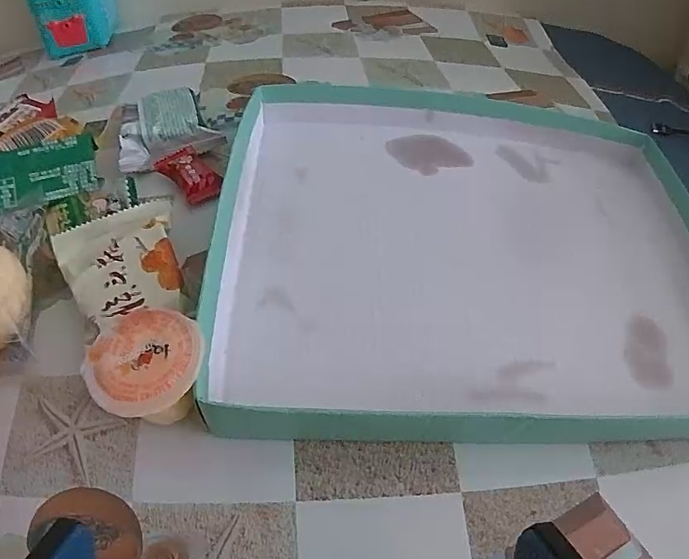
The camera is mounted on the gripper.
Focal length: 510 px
Input: The spot at (246,5) vs the spot at (356,558): how much deeper into the scene is the first?
Output: by 33.6cm
Input: how far between the spot at (176,8) and the spot at (625,437)
Output: I get 57.5cm.
Input: Which is the far one, the spot at (246,338) or the spot at (283,12)?
Output: The spot at (283,12) is deeper.
Input: How far is the spot at (283,12) away from the spot at (356,558)?
Output: approx 50.9cm
Input: What depth does the camera see the spot at (66,507) at?
Output: Depth: 16.9cm.
Input: For this image, determine the depth of the spot at (625,437).
Output: That's 19.6cm.
Input: Find the distance between the spot at (176,8) and the camera.
Output: Roughly 49.7cm.
Input: How far apart, point to point, are the spot at (66,507) and the spot at (246,5)?
Output: That's roughly 52.4cm.
